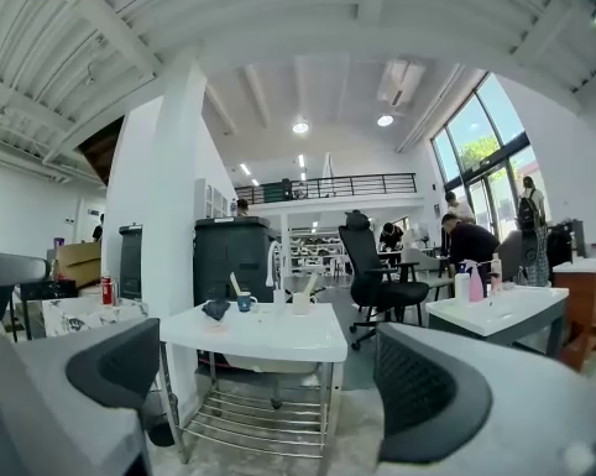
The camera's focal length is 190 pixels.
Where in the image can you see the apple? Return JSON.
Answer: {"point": null}
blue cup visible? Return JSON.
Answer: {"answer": true}
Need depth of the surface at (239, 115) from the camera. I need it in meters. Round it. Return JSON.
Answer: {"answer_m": 5.5}
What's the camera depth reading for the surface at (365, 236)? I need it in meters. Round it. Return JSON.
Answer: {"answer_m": 1.8}
